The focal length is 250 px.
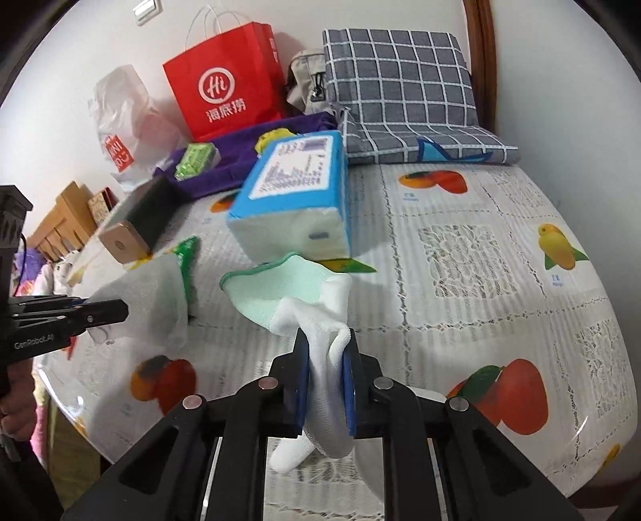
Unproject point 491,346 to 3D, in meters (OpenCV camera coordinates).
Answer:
(0.108, 0.048, 0.130)

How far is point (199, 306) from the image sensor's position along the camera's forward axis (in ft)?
0.643

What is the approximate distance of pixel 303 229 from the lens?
0.177 metres

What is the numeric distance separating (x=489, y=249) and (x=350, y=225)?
0.130 meters

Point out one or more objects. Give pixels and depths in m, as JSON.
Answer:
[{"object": "blue rectangular tissue pack", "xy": [297, 192], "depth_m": 0.175}, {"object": "red paper bag", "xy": [224, 80], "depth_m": 0.358}, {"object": "folded grey checked cloth", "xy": [401, 88], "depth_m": 0.322}, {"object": "counter", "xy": [501, 281], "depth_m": 0.158}, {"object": "knitted glove", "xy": [317, 317], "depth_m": 0.115}]

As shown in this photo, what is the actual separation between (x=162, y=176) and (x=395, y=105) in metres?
0.395

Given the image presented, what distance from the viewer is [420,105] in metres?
0.332

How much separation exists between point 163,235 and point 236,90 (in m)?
0.335

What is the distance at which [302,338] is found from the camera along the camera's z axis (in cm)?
10.6

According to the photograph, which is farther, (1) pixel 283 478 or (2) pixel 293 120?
(2) pixel 293 120

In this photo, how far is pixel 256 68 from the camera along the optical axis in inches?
13.60

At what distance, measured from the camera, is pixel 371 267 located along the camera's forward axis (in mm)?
190

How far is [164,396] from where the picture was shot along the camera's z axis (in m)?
0.144

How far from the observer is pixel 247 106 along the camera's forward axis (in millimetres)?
410

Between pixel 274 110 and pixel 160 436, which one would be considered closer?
pixel 160 436

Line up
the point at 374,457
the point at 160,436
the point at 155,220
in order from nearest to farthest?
the point at 160,436 < the point at 374,457 < the point at 155,220

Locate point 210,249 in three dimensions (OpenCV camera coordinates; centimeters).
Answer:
(-12.6, -2.6, 24.7)

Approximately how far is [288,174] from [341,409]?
17.8 centimetres
